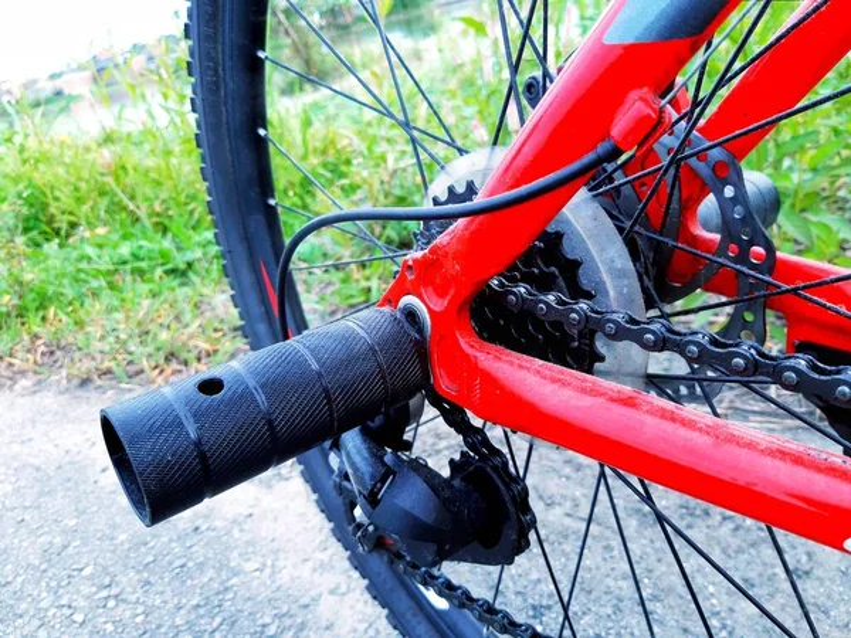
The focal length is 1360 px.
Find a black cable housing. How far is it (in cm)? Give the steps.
Pixel: (441, 213)
Opposite edges: (280, 267), (620, 153)
Apparent size = √((620 − 280)² + (267 − 153)²) = 359 px
Actual size ≈ 13.7 cm
Distance from the camera = focal length × actual size / apparent size = 1360 × 13.7 / 359 = 51.9 cm
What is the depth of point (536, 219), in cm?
54.3
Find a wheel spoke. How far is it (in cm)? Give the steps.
Pixel: (362, 102)
Opposite edges: (257, 54), (467, 152)
Apparent size = √((467 − 257)² + (152 − 54)²) = 232 px
Actual size ≈ 11.9 cm
Distance from the camera = focal length × actual size / apparent size = 1360 × 11.9 / 232 = 69.8 cm
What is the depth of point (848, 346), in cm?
61.1
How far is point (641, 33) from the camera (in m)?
0.50
